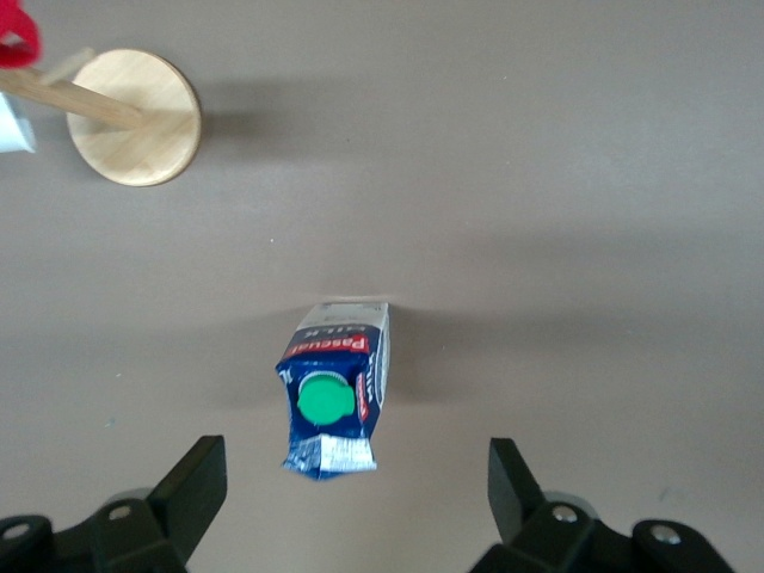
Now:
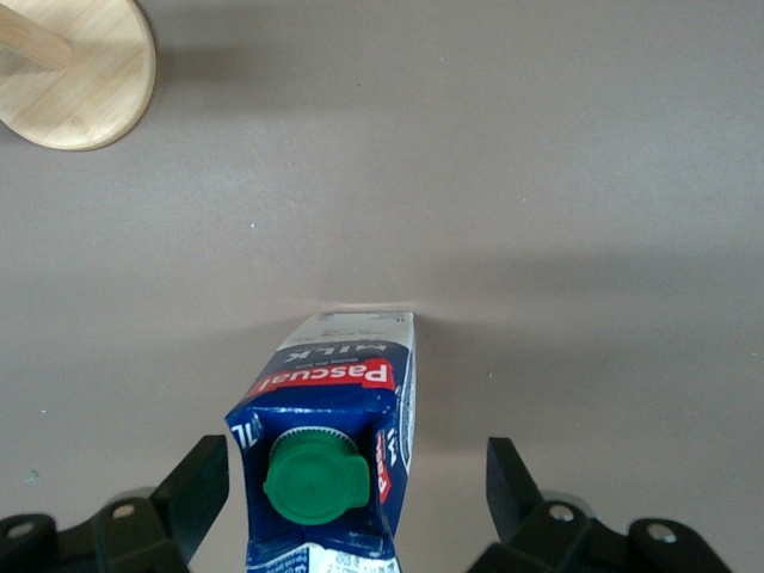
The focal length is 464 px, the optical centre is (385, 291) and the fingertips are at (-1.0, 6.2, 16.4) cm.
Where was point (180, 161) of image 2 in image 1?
[219, 194]
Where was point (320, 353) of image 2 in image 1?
[325, 332]
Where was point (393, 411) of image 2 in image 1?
[368, 365]
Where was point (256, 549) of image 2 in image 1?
[294, 437]
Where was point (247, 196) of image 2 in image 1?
[267, 219]
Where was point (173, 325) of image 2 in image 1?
[214, 312]
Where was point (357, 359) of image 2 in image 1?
[347, 335]
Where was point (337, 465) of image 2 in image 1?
[336, 392]
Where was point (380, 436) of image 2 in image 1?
[360, 378]
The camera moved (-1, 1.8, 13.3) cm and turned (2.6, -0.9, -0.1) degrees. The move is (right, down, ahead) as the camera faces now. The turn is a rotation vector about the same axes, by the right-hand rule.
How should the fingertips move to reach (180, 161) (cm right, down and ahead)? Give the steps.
In image 1: (219, 194)
Lens distortion: small
Without the rotation = (219, 194) rotated by (-2.6, 0.9, 0.1) degrees = (229, 216)
Parallax in y = 216 - 161 = 55 px
Pixels from centre = 216 - 291 = -75 px
Depth = (focal length * move down - pixels from centre * move ahead) / parallax = (464 * 1.8 - (-75) * 13.3) / 55 = (835.2 - (-997.5)) / 55 = 1832.7 / 55 = 33.3 cm
Right of the camera = (x - centre x) * depth / focal length = (180 - 385) * 33.3 / 464 = -14.7 cm
Down from the camera = (y - centre y) * depth / focal length = (161 - 291) * 33.3 / 464 = -9.3 cm
Offset = (right, down, depth) - fingertips = (-14.7, -9.3, 33.3) - (-1.0, 6.2, 16.4) = (-13.7, -15.5, 16.9) cm
Would closing now pinch that exact spot? no
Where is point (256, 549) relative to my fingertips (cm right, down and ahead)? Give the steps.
In image 1: (294, 437)
Lens distortion: small
Without the rotation = (294, 437) rotated by (-2.6, 0.9, 0.1) degrees = (300, 460)
Parallax in y = 460 - 549 = -89 px
Pixels from centre = 460 - 291 = 169 px
Depth = (focal length * move down - pixels from centre * move ahead) / parallax = (464 * 1.8 - 169 * 13.3) / (-89) = (835.2 - 2247.7) / (-89) = -1412.5 / (-89) = 15.9 cm
Right of the camera = (x - centre x) * depth / focal length = (256 - 385) * 15.9 / 464 = -4.4 cm
Down from the camera = (y - centre y) * depth / focal length = (549 - 291) * 15.9 / 464 = 8.8 cm
Offset = (right, down, depth) - fingertips = (-4.4, 8.8, 15.9) - (-1.0, 6.2, 16.4) = (-3.4, 2.6, -0.5) cm
Would closing now pinch that exact spot? no
